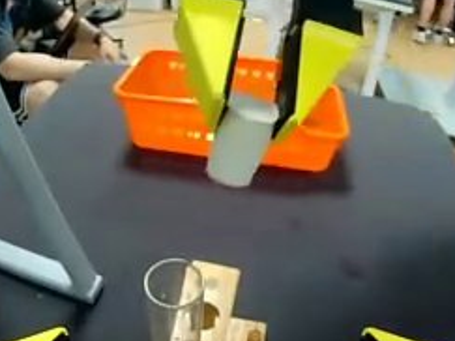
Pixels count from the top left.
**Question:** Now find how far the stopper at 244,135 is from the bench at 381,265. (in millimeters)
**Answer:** 345 millimeters

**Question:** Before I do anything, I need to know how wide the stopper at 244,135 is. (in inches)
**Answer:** 0.6 inches

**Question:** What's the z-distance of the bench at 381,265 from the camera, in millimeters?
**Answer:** 398 millimeters

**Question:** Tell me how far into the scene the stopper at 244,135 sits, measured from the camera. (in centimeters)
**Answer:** 11.5 centimeters

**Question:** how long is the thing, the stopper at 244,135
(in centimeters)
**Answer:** 2.9 centimeters

